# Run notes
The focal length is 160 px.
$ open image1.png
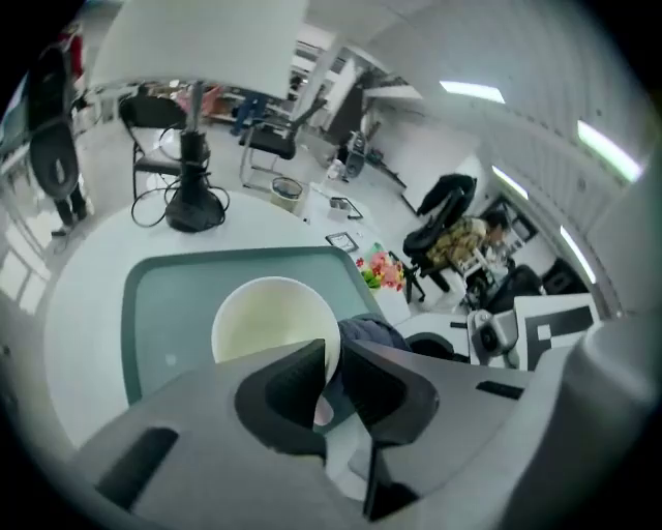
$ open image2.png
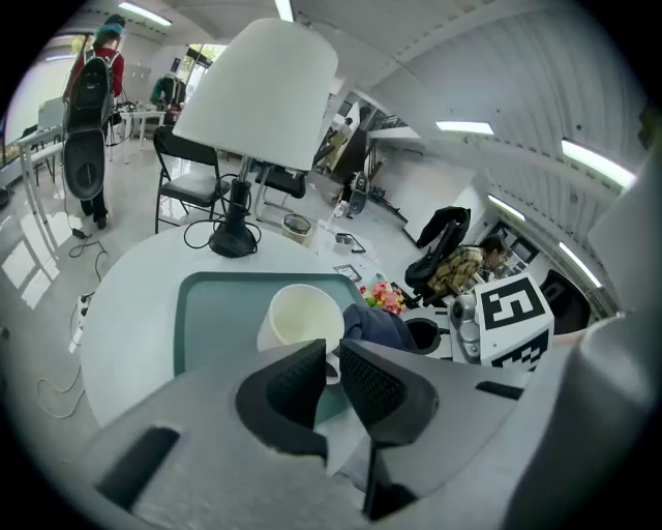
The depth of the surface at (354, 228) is 2.787 m.
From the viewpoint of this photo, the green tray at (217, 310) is 0.193 m away.
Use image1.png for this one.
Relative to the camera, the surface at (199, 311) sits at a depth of 0.142 m.
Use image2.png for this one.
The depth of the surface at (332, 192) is 3.728 m.
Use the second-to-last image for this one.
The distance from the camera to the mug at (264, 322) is 0.124 m.
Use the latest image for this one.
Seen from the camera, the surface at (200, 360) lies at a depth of 0.137 m.
